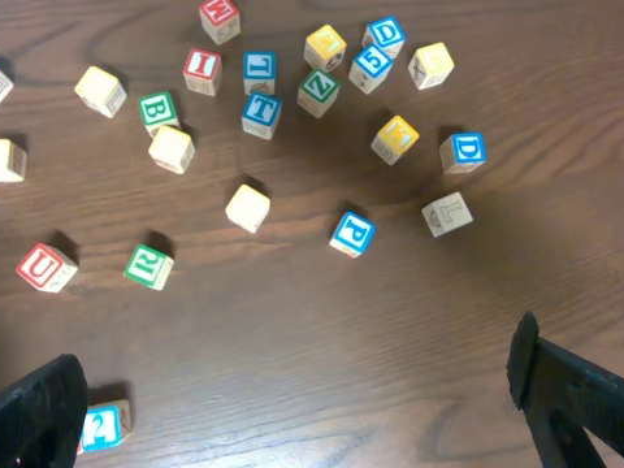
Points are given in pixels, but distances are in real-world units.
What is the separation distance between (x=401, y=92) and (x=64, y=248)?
1.218 feet

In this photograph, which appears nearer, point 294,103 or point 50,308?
point 50,308

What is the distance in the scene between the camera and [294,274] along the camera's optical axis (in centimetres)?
40.0

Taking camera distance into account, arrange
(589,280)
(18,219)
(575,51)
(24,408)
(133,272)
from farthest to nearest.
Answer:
(575,51) → (589,280) → (18,219) → (133,272) → (24,408)

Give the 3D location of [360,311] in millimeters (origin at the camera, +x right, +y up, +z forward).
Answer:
(45, -73, 401)

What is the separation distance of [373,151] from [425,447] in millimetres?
284

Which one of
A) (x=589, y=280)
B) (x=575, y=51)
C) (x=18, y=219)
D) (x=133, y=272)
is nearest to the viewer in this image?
(x=133, y=272)

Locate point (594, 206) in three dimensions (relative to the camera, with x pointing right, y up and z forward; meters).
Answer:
(0.294, 0.029, 0.452)

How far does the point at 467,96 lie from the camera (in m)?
0.461

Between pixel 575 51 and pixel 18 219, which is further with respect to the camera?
pixel 575 51

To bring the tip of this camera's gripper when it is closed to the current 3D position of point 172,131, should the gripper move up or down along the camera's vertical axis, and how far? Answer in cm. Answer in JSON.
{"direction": "up", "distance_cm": 12.8}

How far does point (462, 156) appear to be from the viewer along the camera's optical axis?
0.411m

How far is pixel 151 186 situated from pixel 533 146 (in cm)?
39.8

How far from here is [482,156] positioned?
413mm

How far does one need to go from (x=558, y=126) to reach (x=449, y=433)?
1.112 ft

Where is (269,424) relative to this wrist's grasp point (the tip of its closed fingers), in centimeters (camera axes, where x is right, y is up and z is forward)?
(-3.3, -13.4, 27.7)

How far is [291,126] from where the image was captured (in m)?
0.431

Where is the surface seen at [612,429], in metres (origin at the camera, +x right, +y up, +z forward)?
(0.048, -0.031, 0.069)

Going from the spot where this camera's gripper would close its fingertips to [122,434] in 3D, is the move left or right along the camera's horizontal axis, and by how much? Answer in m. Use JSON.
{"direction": "left", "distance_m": 0.148}

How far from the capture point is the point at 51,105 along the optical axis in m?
0.406

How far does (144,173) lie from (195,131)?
0.065m

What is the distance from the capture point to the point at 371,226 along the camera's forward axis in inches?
15.20

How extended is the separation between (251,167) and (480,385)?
0.986 feet

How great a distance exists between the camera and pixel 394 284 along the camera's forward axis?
1.345 feet

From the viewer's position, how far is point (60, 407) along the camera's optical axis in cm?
8.1

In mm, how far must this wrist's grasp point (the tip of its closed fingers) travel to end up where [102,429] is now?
308
